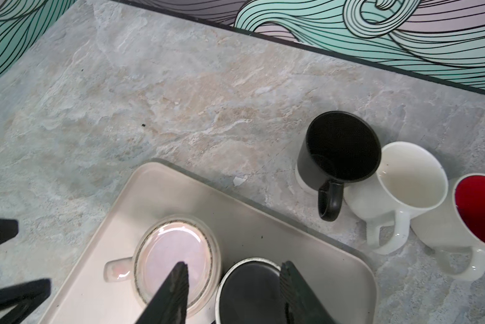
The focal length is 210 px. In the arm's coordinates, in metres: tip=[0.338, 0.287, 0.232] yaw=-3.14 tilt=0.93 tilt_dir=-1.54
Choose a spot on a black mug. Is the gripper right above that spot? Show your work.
Black mug: at (340, 153)
Going straight down, the gripper lands at: (234, 270)
Error right in the picture ~ 0.156 m
Error up in the picture ~ 0.147 m
Picture right, in the arm's axes = (cos(yaw), sin(yaw)) = (cos(-3.14), sin(-3.14)) = (-1.000, -0.002)
Picture up, in the arm's axes = (-sin(yaw), cos(yaw)) = (0.002, -1.000)
Move = error right * picture right + error up * picture up = 0.156 * (-1.000, -0.002) + 0.147 * (0.002, -1.000) = (-0.156, -0.147) m
Goal = tip + move = (0.338, 0.287) + (-0.156, -0.147) = (0.182, 0.140) m
Distance to move = sqrt((-0.156)**2 + (-0.147)**2) = 0.214 m
Lined up (within 0.02 m)? 0.214 >= 0.02, so no
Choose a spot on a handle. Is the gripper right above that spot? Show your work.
Handle: at (331, 190)
Going straight down, the gripper lands at: (234, 270)
Error right in the picture ~ 0.116 m
Error up in the picture ~ 0.082 m
Picture right, in the arm's axes = (cos(yaw), sin(yaw)) = (cos(-3.14), sin(-3.14)) = (-1.000, -0.002)
Picture up, in the arm's axes = (-sin(yaw), cos(yaw)) = (0.002, -1.000)
Move = error right * picture right + error up * picture up = 0.116 * (-1.000, -0.002) + 0.082 * (0.002, -1.000) = (-0.116, -0.082) m
Goal = tip + move = (0.338, 0.287) + (-0.116, -0.082) = (0.222, 0.205) m
Distance to move = sqrt((-0.116)**2 + (-0.082)**2) = 0.142 m
Lined up (within 0.02 m)? 0.142 >= 0.02, so no
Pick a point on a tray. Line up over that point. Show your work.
Tray: at (93, 311)
Going straight down, the gripper lands at: (234, 270)
Error right in the picture ~ -0.184 m
Error up in the picture ~ -0.048 m
Picture right, in the arm's axes = (cos(yaw), sin(yaw)) = (cos(-3.14), sin(-3.14)) = (-1.000, -0.002)
Picture up, in the arm's axes = (-sin(yaw), cos(yaw)) = (0.002, -1.000)
Move = error right * picture right + error up * picture up = -0.184 * (-1.000, -0.002) + (-0.048) * (0.002, -1.000) = (0.184, 0.048) m
Goal = tip + move = (0.338, 0.287) + (0.184, 0.048) = (0.522, 0.335) m
Distance to move = sqrt(0.184**2 + 0.048**2) = 0.190 m
Already lined up (within 0.02 m)? 0.190 >= 0.02, so no
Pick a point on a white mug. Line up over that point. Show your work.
White mug: at (419, 178)
Going straight down, the gripper lands at: (234, 270)
Error right in the picture ~ 0.247 m
Error up in the picture ~ 0.106 m
Picture right, in the arm's axes = (cos(yaw), sin(yaw)) = (cos(-3.14), sin(-3.14)) = (-1.000, -0.002)
Picture up, in the arm's axes = (-sin(yaw), cos(yaw)) = (0.002, -1.000)
Move = error right * picture right + error up * picture up = 0.247 * (-1.000, -0.002) + 0.106 * (0.002, -1.000) = (-0.247, -0.106) m
Goal = tip + move = (0.338, 0.287) + (-0.247, -0.106) = (0.091, 0.181) m
Distance to move = sqrt((-0.247)**2 + (-0.106)**2) = 0.269 m
Already lined up (within 0.02 m)? 0.269 >= 0.02, so no
